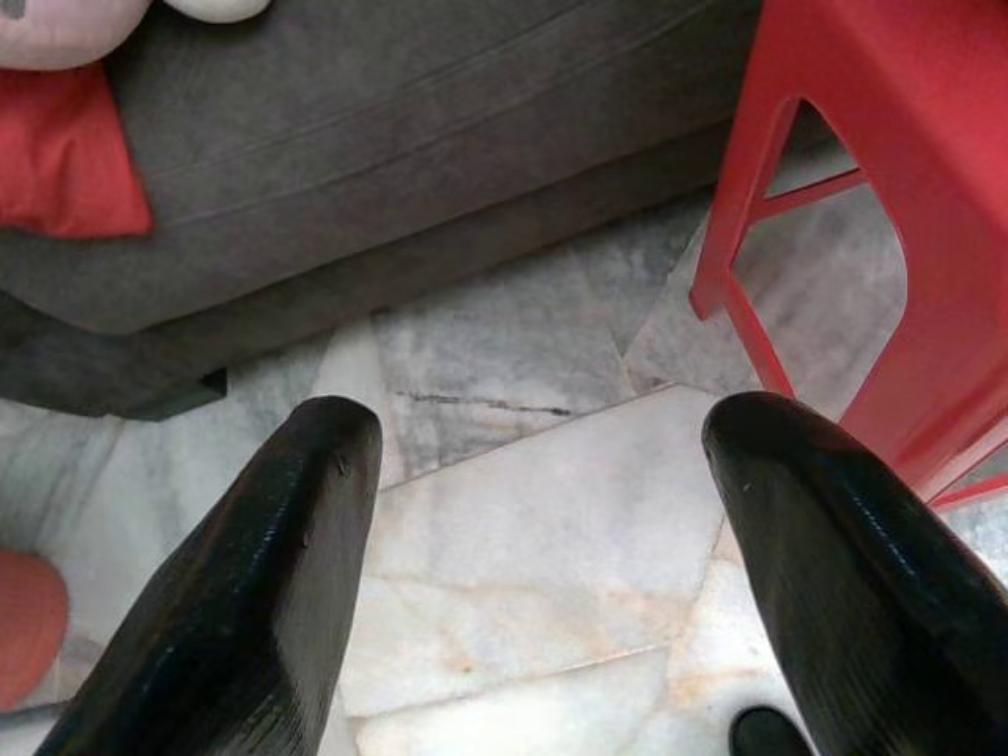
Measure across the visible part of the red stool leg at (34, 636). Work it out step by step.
Real size ~ 16.1 cm
Edges: (34, 558), (34, 687)
Apparent size = 687 - 558 = 129 px
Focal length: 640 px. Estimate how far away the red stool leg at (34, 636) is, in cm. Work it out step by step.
Distance from the camera = focal length * real size / apparent size = 640 * 16.1 / 129 = 79.9 cm
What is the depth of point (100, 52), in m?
0.411
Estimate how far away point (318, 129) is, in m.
0.462
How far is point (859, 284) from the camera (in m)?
0.706
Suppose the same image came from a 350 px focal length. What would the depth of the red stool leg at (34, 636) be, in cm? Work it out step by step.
Distance from the camera = focal length * real size / apparent size = 350 * 16.1 / 129 = 43.7 cm
